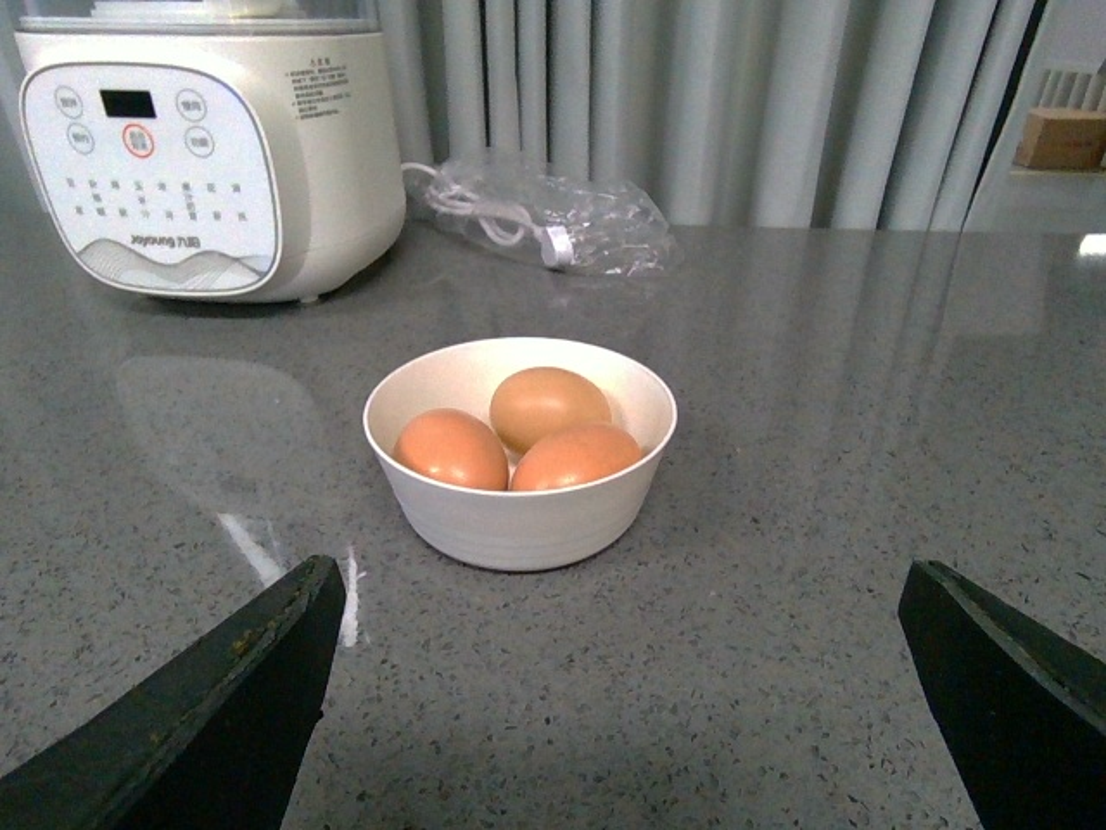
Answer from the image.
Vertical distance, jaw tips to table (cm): 10.6
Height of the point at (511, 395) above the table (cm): 3.8
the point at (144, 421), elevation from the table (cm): 0.0
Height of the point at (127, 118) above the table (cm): 12.5
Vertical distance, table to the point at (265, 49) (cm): 15.9
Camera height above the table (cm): 17.7
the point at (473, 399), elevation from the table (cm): 2.7
